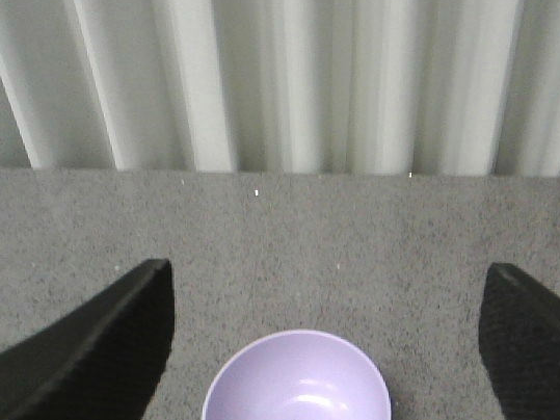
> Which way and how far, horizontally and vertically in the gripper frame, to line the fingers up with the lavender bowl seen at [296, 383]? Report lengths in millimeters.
27 millimeters left / 248 millimeters down
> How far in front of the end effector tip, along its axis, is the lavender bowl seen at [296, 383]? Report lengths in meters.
0.238 meters
